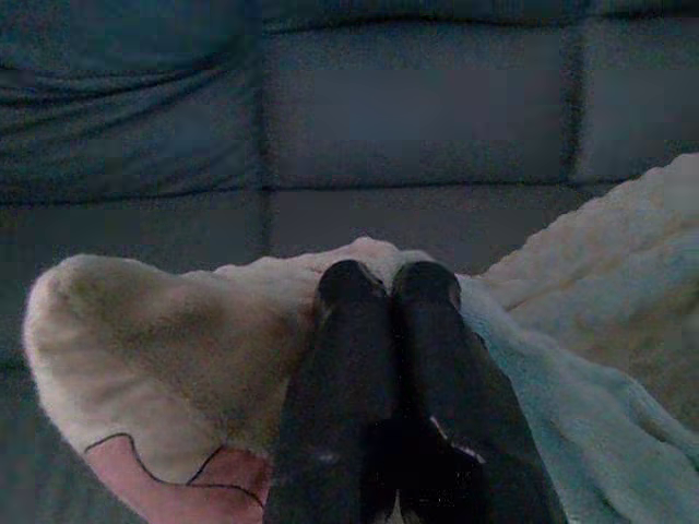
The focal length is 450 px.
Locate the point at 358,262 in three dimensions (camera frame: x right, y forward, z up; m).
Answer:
(0.001, 0.093, 0.000)

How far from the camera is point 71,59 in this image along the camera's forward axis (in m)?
0.53

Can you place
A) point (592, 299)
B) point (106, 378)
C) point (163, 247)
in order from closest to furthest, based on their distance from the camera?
point (106, 378), point (592, 299), point (163, 247)

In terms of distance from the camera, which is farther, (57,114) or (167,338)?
(57,114)

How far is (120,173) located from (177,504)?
622 millimetres

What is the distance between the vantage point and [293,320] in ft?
0.29

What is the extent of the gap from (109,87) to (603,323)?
0.63 m

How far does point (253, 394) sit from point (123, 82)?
0.61 metres

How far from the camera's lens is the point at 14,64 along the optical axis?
51.7 cm

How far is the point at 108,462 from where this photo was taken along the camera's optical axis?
0.07 m

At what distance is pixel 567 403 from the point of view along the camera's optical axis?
0.296 feet

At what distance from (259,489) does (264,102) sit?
2.131 ft

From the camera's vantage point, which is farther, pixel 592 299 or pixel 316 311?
pixel 592 299

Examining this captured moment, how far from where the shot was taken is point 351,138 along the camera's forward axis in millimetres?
662

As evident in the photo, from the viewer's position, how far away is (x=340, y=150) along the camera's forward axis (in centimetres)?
66.6

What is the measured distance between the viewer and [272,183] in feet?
2.23

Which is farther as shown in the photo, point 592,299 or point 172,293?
point 592,299

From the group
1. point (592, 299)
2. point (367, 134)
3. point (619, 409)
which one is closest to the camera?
point (619, 409)

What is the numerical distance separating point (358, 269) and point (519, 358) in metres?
0.04

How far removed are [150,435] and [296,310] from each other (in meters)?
0.04

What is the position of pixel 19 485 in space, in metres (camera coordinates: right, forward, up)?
(-0.249, 0.327, -0.167)

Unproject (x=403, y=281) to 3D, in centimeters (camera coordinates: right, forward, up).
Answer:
(1.0, 9.2, -0.4)

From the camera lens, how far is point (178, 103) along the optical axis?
1.977 feet
